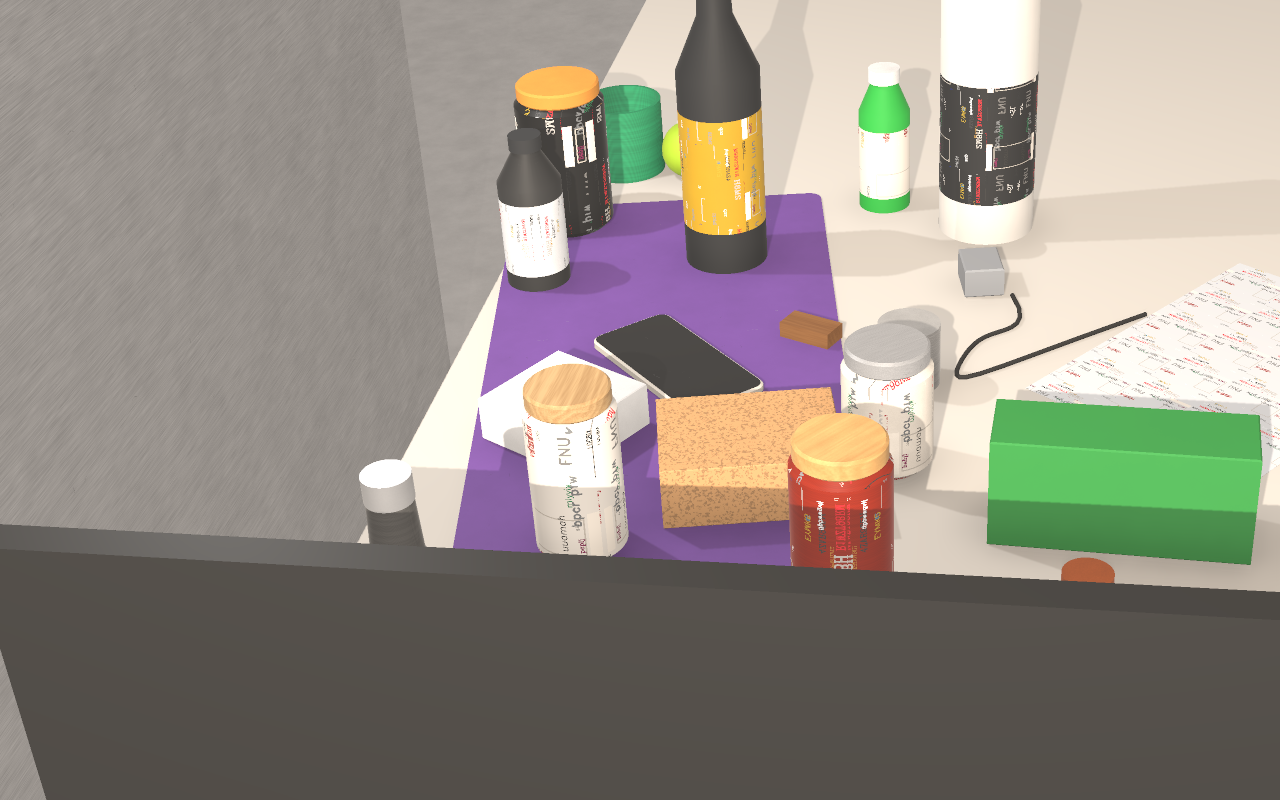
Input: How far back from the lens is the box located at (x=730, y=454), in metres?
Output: 1.41 metres.
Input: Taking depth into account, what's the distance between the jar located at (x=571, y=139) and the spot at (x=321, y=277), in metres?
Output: 0.59 metres.
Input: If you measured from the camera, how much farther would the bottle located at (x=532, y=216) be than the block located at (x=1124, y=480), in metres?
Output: 0.40 metres.
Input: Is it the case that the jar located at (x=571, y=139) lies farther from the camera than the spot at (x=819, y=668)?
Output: Yes.
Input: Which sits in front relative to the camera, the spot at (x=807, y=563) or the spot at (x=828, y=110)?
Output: The spot at (x=807, y=563).
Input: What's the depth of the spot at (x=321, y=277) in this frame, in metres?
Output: 2.29 metres.
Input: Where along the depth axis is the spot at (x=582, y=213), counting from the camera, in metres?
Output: 1.84 metres.
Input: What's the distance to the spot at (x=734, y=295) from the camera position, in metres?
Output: 1.73 metres.
